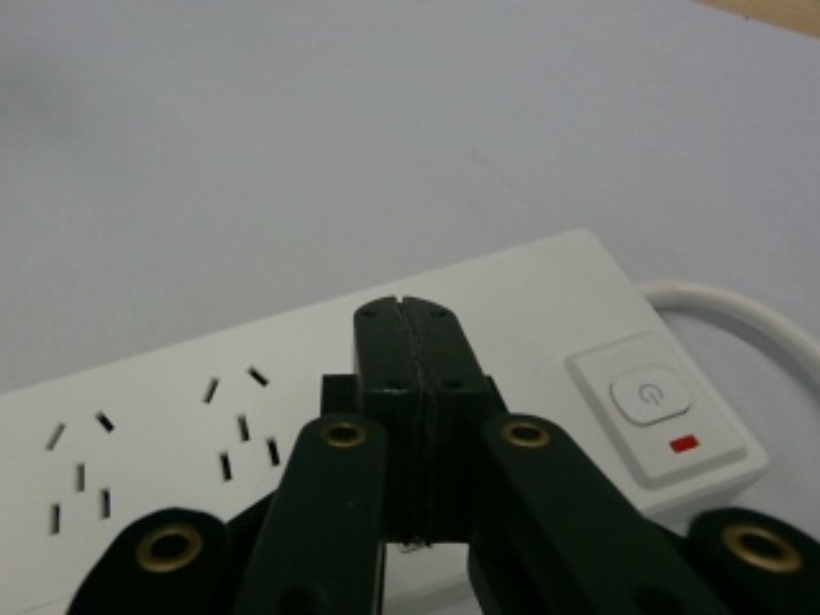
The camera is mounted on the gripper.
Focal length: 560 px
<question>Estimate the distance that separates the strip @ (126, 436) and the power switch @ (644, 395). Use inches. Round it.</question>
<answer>5</answer>
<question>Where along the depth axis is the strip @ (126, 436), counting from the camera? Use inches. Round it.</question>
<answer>6</answer>
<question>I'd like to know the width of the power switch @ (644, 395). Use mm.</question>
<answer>18</answer>
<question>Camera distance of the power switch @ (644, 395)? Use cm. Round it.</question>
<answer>14</answer>
